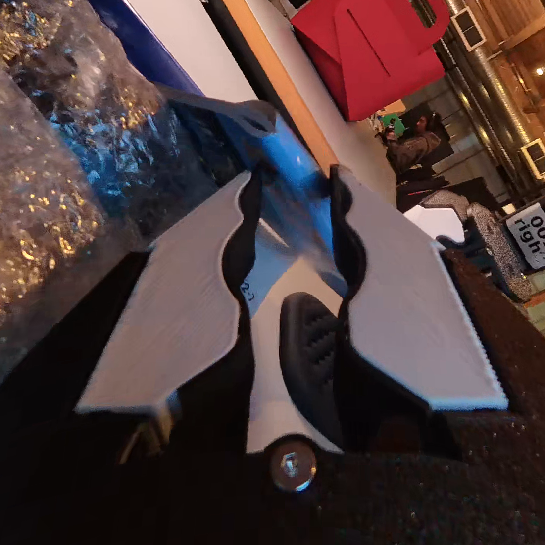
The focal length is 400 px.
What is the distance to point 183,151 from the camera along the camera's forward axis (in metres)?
0.157

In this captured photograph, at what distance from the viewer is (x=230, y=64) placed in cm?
57.9

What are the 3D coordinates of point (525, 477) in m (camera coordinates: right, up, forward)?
(0.035, -0.027, 0.057)

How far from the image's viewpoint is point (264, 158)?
0.431ft

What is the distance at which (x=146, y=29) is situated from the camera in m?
0.269

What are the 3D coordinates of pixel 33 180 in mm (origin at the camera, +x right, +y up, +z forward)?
(-69, 28, 120)

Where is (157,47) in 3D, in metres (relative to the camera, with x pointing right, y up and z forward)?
(-0.083, 0.166, 0.276)

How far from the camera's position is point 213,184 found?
0.558 ft

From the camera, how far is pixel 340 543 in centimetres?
5.0

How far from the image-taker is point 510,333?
0.074 meters

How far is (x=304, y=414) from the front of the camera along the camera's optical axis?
337 millimetres

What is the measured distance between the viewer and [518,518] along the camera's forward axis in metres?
0.050

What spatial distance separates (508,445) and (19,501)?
6.7 cm
